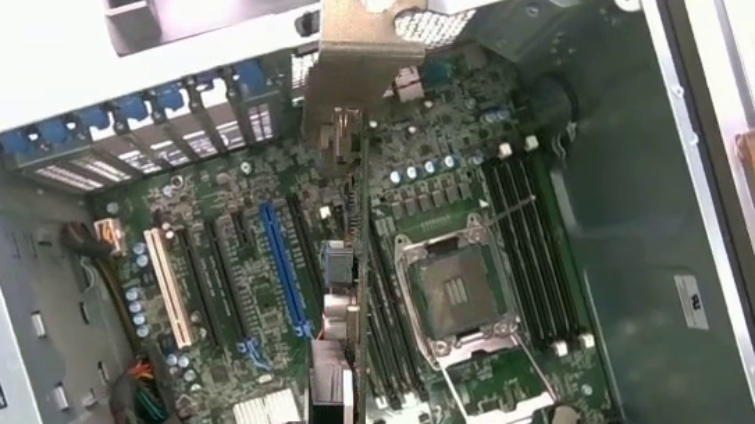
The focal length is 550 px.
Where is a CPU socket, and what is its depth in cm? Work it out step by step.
Position in the image: (451, 275)
Edges: (439, 236), (473, 352)
Size in pixels = sqrt((473 - 439)^2 + (352 - 236)^2) = 121 px
Physical size ≈ 8.7 cm
Distance = focal length * physical size / size in pixels = 550 * 8.7 / 121 = 39.5 cm
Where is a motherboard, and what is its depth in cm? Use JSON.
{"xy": [487, 382], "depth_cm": 40.3}
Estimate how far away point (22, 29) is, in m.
0.406
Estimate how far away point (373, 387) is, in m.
0.397
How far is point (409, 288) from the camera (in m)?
0.400
